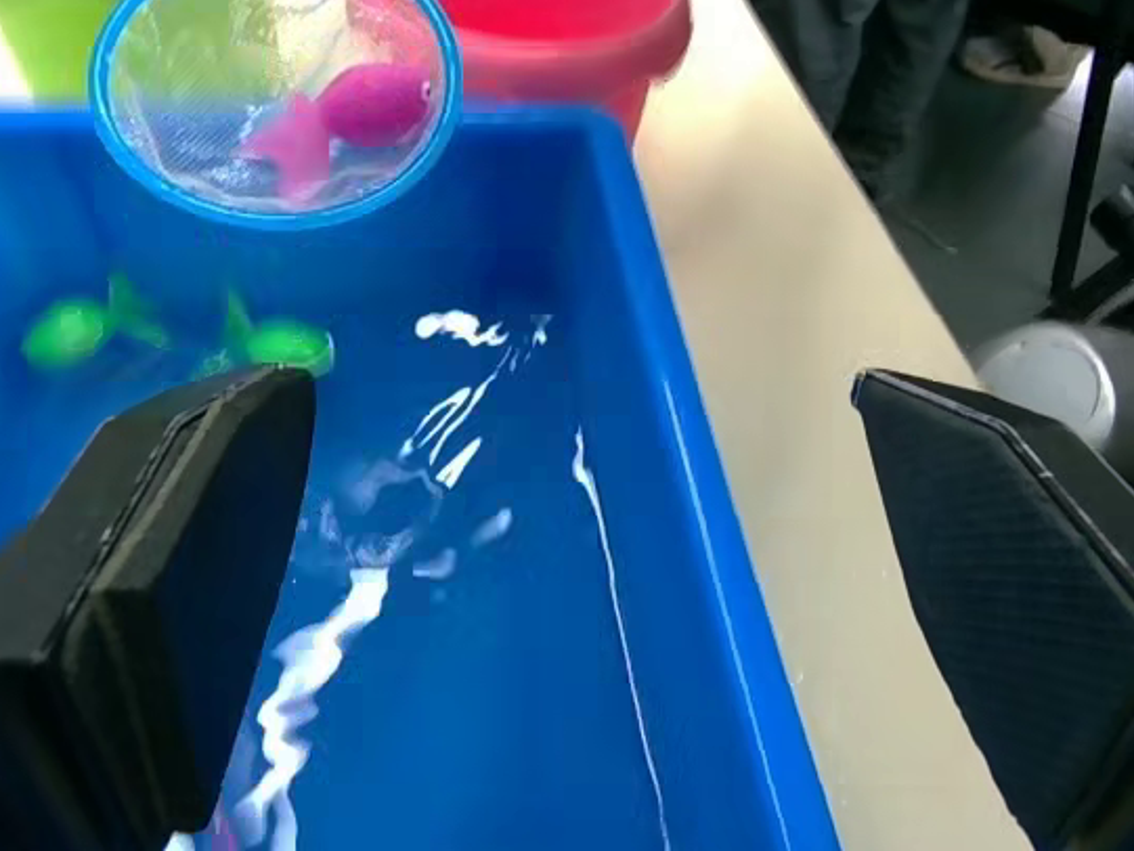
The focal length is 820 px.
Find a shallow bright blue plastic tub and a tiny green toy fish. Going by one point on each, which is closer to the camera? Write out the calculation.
Shallow bright blue plastic tub: pixel (567, 682), depth ≈ 17.9 cm
Tiny green toy fish: pixel (76, 325), depth ≈ 21.6 cm
Compare the depths: 17.9 < 21.6
Closer to the camera: shallow bright blue plastic tub
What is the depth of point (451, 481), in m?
0.206
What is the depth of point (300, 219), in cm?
16.0
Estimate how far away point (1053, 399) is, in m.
0.316
